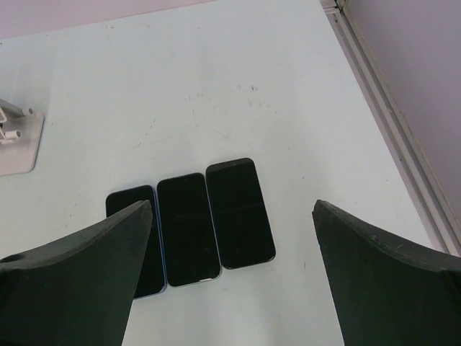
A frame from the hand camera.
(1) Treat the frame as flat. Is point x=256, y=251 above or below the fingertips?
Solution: below
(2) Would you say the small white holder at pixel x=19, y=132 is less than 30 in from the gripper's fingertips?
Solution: yep
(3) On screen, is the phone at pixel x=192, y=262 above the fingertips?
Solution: nope
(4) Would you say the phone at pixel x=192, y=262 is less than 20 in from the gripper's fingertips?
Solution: yep
